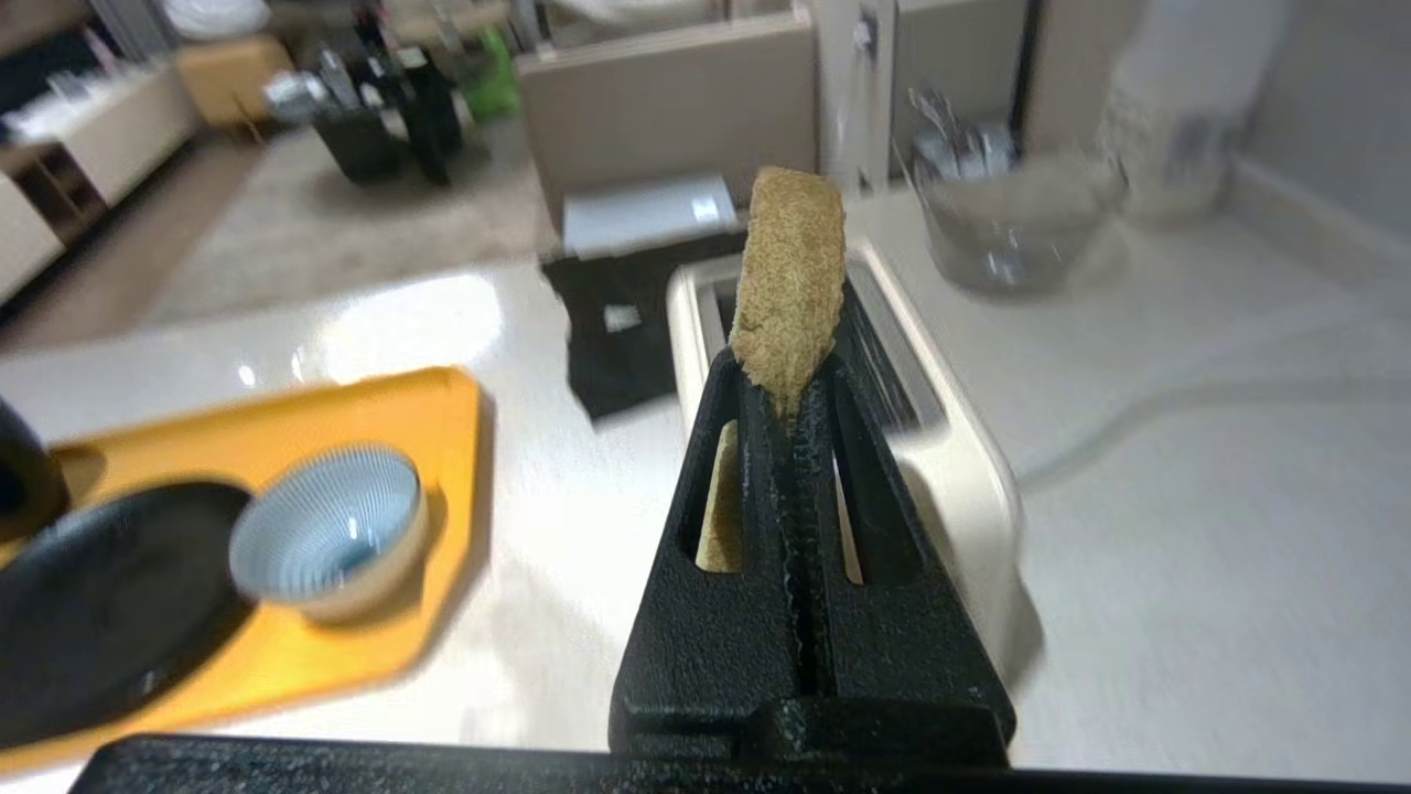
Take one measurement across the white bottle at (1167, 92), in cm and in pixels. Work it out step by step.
Real size ~ 11.8 cm
Endpoints: (1112, 71), (1243, 122)
Apparent size = sqrt((1243 - 1112)**2 + (122 - 71)**2) = 141 px
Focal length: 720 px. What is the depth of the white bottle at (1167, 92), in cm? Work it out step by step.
Depth = focal length * real size / apparent size = 720 * 11.8 / 141 = 60.3 cm
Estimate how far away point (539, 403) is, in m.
0.578
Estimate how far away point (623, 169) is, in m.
2.134
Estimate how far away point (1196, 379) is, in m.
0.532
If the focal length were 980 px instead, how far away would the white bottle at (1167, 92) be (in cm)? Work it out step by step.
Depth = focal length * real size / apparent size = 980 * 11.8 / 141 = 82.0 cm
